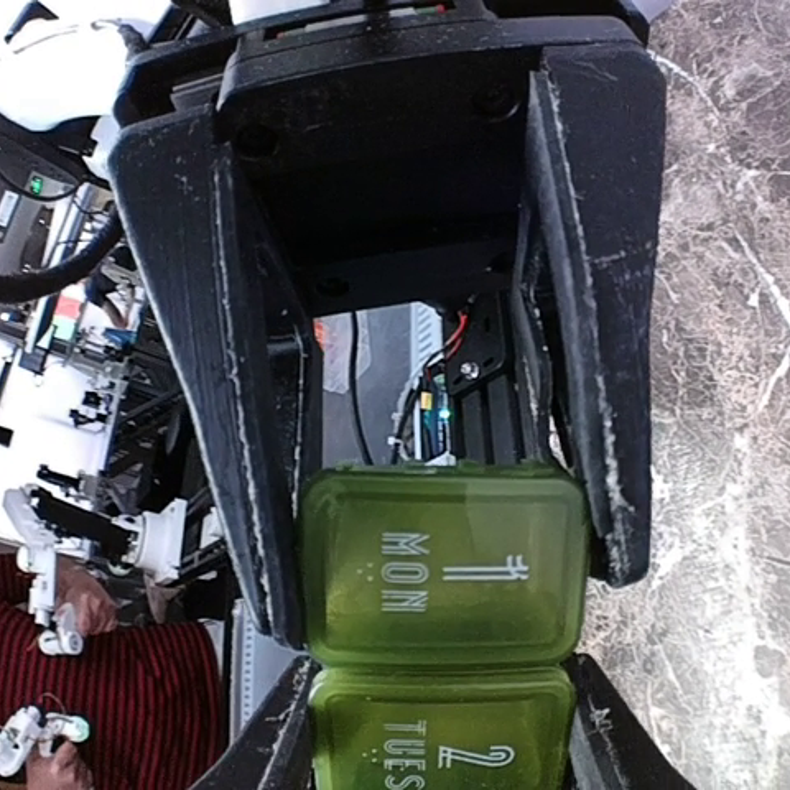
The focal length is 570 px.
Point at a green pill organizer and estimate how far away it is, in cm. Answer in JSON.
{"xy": [441, 568], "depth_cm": 7.3}
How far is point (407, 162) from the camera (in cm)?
9.6
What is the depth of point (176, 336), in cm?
6.9
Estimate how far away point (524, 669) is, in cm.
7.5
